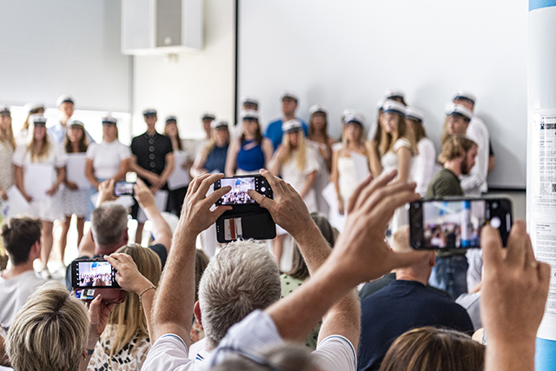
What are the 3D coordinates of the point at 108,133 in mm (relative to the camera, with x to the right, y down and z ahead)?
(-1777, -545, 6316)

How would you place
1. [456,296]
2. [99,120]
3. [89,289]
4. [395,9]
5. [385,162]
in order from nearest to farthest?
1. [89,289]
2. [456,296]
3. [385,162]
4. [395,9]
5. [99,120]

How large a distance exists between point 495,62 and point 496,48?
0.45 feet

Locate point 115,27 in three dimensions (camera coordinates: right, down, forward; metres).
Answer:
(-2.34, -2.27, 8.66)

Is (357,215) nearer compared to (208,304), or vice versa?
(357,215)

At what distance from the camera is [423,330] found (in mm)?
1250

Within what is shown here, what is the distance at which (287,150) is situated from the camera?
610 cm

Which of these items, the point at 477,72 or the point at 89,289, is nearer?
the point at 89,289

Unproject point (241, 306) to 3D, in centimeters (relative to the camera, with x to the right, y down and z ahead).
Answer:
(-7, 23, 117)

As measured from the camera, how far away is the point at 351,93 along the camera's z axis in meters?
6.70

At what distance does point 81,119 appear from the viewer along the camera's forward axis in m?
8.47

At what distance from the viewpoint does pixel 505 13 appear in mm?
5512

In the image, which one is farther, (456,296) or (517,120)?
(517,120)

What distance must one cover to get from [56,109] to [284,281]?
652 centimetres

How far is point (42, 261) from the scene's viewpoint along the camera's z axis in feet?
19.2

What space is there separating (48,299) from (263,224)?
0.56 m

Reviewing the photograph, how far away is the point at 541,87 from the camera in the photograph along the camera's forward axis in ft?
5.91

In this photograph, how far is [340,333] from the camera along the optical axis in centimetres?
126

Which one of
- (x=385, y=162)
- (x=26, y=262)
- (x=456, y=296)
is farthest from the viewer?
(x=385, y=162)

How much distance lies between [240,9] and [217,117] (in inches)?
56.1

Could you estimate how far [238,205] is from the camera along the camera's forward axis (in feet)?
4.66

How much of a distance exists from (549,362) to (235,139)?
503cm

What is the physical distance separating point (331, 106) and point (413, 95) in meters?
1.06
